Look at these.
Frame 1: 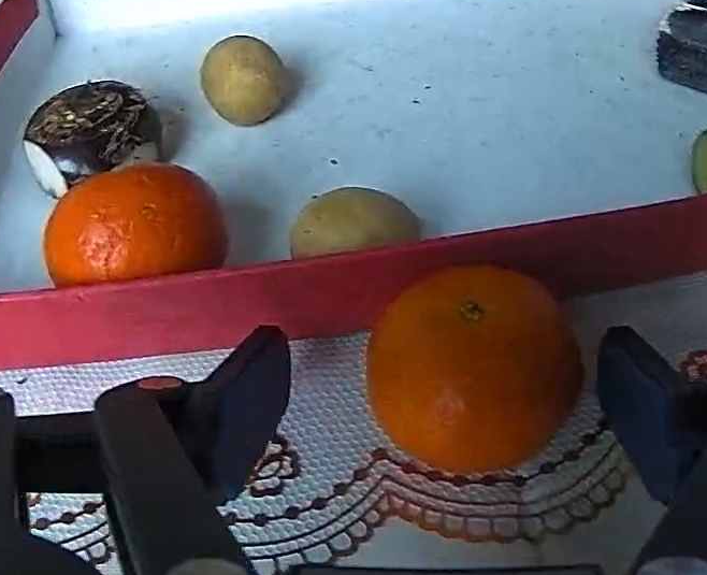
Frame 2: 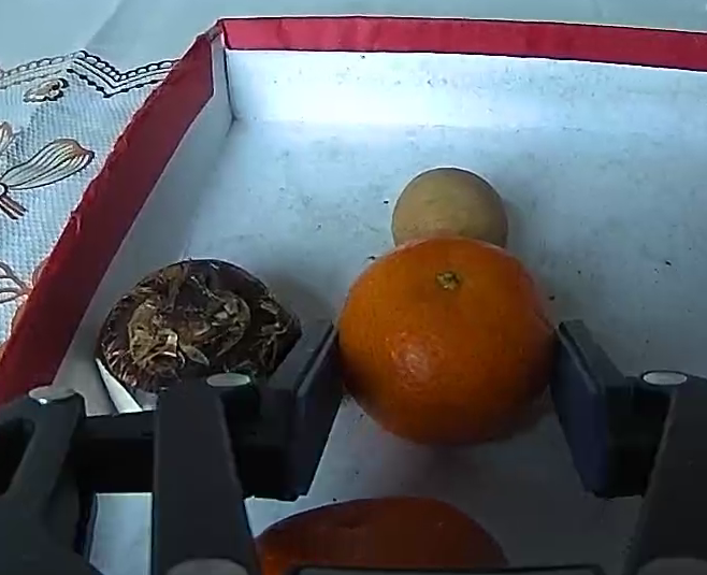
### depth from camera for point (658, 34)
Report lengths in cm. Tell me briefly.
The camera depth at point (658, 34) is 22.4 cm.

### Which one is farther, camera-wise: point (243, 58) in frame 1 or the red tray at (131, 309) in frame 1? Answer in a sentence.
When point (243, 58) in frame 1 and the red tray at (131, 309) in frame 1 are compared by camera distance, the farther is point (243, 58) in frame 1.

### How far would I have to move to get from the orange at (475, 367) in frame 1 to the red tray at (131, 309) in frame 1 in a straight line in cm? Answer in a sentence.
The Euclidean distance from the orange at (475, 367) in frame 1 to the red tray at (131, 309) in frame 1 measures 7.2 cm.

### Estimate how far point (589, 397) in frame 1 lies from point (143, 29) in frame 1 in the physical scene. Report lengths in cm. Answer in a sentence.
The Euclidean distance from point (143, 29) in frame 1 to point (589, 397) in frame 1 measures 23.3 cm.

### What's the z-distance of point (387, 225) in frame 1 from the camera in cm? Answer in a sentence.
Seen from the camera, point (387, 225) in frame 1 lies at a depth of 18.5 cm.

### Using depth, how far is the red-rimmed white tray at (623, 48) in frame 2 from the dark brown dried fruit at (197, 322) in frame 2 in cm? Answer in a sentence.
distance from the red-rimmed white tray at (623, 48) in frame 2 to the dark brown dried fruit at (197, 322) in frame 2 is roughly 15.2 cm

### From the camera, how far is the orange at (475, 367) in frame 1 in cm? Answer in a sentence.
The orange at (475, 367) in frame 1 sits 14.7 cm from the camera.

